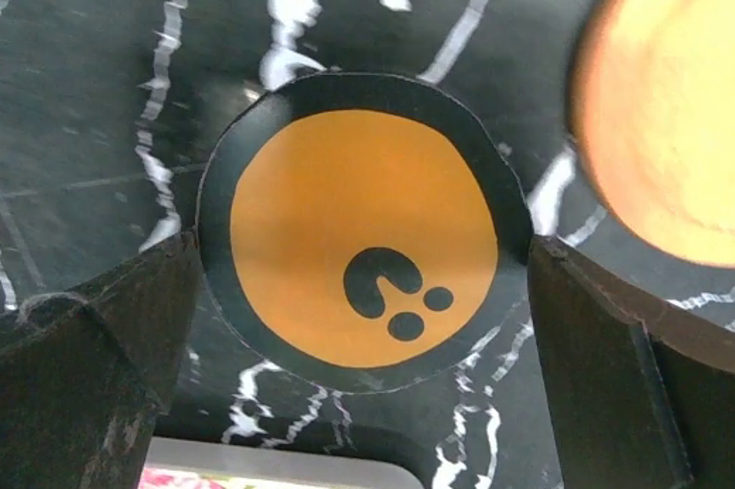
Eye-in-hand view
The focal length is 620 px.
The real-world width of the black-rimmed orange coaster is close to 8.0cm.
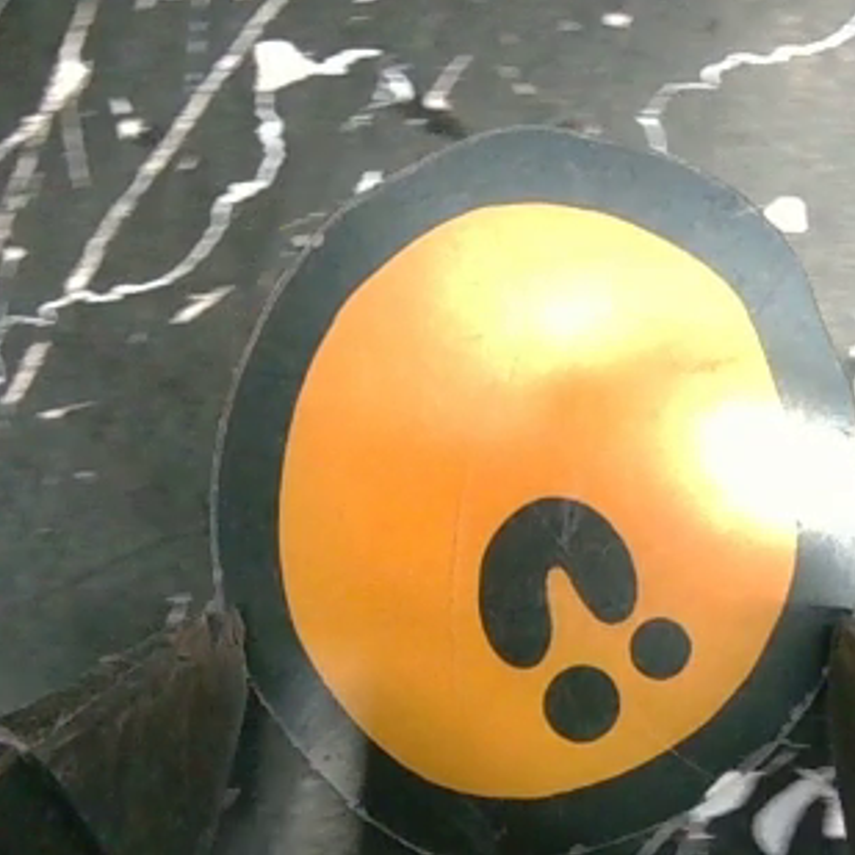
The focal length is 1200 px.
The real-world width of the yellow-orange coaster is close to 8.2cm.
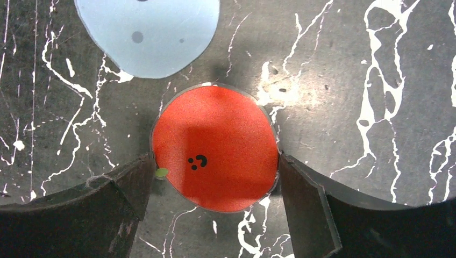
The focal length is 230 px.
The real-world width of the red coaster at [215, 148] is close to 7.7cm.
